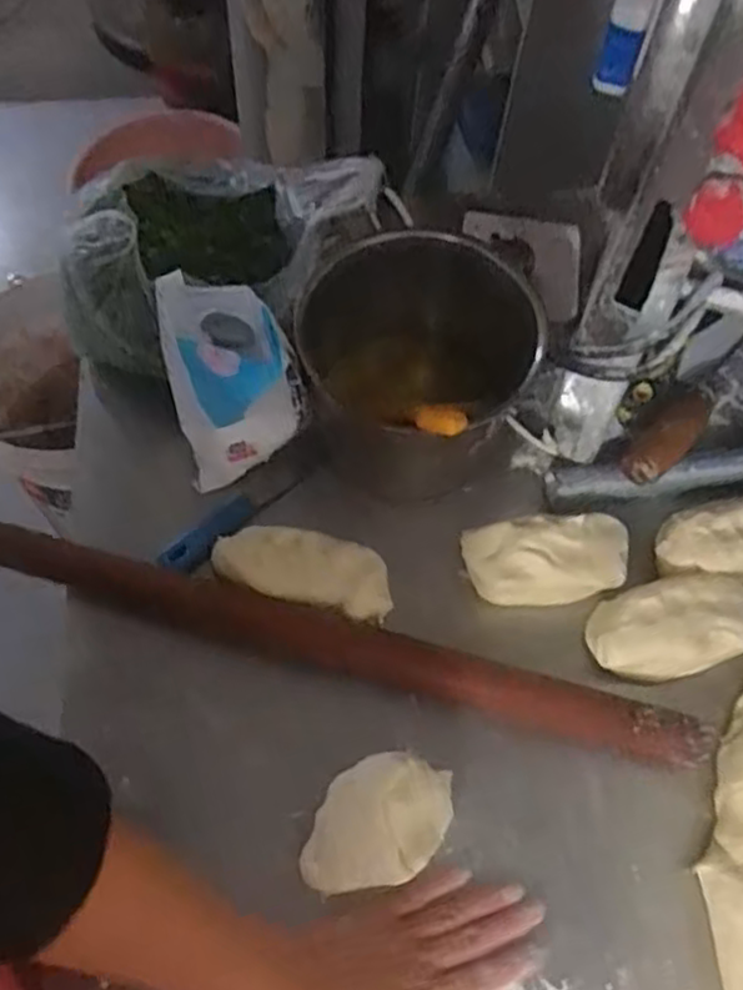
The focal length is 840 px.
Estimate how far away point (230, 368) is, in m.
0.514
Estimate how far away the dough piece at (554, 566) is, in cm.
56.7
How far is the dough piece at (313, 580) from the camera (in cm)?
56.0
